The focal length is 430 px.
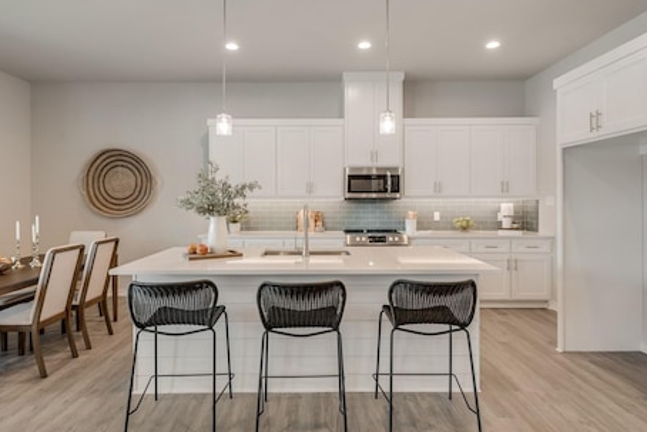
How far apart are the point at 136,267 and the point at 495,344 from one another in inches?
125

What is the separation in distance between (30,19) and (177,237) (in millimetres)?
3024

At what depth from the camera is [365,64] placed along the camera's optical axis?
503 cm

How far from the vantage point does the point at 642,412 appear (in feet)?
9.18

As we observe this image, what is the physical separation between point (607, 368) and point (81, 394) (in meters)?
3.95

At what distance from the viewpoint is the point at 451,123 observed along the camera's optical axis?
551cm

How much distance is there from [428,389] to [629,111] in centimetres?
235

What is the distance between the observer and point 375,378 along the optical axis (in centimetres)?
298

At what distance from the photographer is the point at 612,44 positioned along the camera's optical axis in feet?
13.5

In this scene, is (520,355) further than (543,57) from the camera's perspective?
No

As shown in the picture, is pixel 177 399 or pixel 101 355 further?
pixel 101 355

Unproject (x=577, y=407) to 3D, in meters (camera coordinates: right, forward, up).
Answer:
(1.63, 2.87, -1.22)

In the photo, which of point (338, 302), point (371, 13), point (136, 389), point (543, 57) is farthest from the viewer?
point (543, 57)

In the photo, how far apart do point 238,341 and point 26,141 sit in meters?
4.69

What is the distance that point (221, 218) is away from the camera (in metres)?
3.23

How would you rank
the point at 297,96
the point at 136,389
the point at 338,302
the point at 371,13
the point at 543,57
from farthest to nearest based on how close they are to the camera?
the point at 297,96
the point at 543,57
the point at 371,13
the point at 136,389
the point at 338,302

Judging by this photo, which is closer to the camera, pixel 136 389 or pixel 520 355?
pixel 136 389

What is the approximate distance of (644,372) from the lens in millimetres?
3405

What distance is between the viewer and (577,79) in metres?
3.50

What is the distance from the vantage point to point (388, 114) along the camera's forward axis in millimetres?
3138

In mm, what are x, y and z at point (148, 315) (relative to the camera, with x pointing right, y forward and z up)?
(-996, 2453, -563)

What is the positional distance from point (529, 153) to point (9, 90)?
6.70 meters

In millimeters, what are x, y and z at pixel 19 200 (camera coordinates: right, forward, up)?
(-3988, 5531, 214)
